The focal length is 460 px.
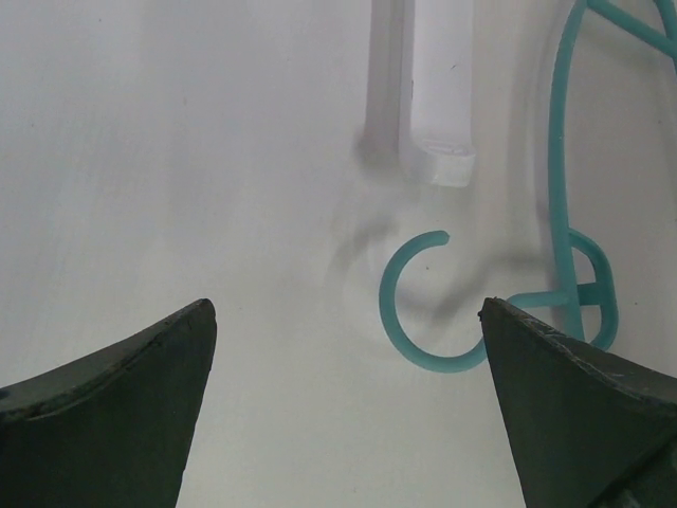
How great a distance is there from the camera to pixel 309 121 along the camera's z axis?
21.9 cm

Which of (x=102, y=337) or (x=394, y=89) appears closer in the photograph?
(x=102, y=337)

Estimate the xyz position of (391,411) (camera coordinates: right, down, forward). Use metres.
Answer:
(0.024, 0.071, 0.204)

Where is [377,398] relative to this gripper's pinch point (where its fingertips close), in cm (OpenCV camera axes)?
(1.4, 4.7, 5.5)

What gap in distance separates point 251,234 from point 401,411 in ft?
0.345

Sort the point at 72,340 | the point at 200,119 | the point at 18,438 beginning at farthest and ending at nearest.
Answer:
the point at 200,119 > the point at 72,340 > the point at 18,438

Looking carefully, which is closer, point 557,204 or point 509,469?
point 509,469

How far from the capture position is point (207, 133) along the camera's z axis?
0.693 feet

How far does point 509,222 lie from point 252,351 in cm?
13.8

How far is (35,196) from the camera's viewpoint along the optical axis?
0.649 feet

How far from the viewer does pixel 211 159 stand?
210 mm

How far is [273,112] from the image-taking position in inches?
8.53

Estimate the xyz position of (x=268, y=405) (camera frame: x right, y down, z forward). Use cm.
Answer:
(-3.0, 6.6, 19.8)

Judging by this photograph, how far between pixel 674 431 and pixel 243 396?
0.548ft

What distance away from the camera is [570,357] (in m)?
0.092

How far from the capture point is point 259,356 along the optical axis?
0.658 ft

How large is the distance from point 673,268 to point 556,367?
0.630 ft

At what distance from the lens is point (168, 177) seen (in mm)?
206

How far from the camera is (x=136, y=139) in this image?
20.7cm

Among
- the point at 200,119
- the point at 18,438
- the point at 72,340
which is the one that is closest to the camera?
the point at 18,438

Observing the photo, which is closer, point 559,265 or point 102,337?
point 102,337

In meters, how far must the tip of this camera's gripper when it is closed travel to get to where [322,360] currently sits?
0.062

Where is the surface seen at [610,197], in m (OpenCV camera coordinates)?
(0.144, -0.030, 0.234)

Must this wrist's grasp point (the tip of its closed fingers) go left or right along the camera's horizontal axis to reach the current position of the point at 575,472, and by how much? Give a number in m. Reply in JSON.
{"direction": "right", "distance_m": 0.043}

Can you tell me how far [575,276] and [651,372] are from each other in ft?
0.494

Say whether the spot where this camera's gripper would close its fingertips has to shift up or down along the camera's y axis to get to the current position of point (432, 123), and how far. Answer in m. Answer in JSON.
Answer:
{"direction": "up", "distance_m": 0.078}
